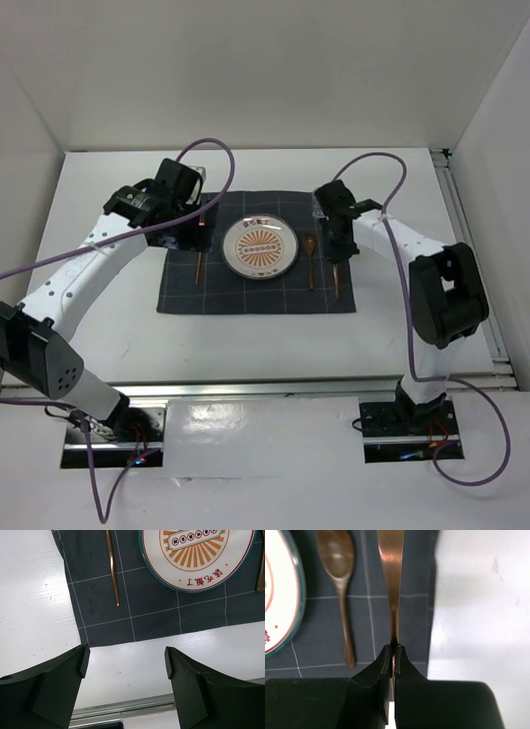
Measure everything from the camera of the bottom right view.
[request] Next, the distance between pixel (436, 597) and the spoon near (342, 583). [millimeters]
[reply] 102 mm or so.
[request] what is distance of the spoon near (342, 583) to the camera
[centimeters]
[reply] Close to 16.3 cm.
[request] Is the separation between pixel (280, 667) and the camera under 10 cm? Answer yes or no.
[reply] no
